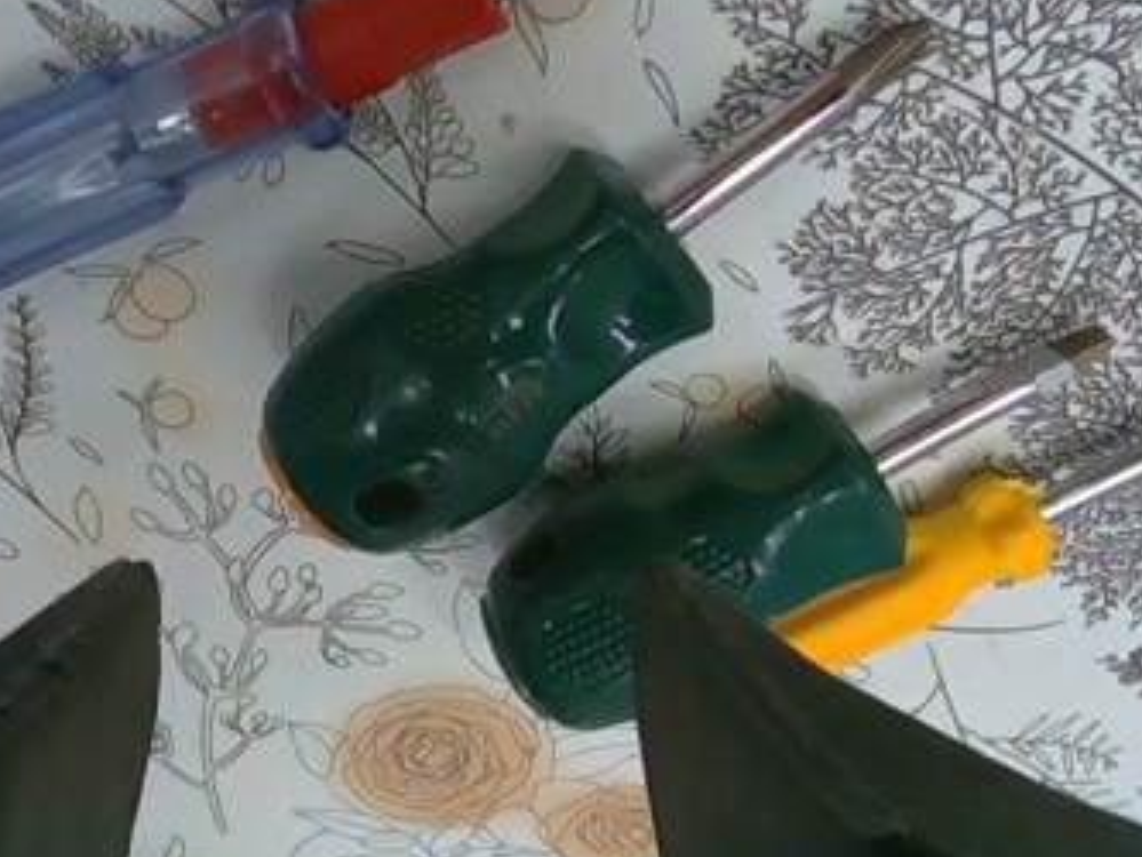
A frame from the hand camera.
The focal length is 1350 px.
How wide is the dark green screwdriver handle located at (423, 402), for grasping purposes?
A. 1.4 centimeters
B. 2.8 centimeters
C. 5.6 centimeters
B.

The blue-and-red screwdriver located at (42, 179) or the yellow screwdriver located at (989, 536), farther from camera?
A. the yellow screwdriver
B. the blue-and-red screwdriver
A.

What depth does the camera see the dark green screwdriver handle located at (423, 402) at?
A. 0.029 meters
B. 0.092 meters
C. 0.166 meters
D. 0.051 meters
C.

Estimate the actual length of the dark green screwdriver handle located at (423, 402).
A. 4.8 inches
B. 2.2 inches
B.

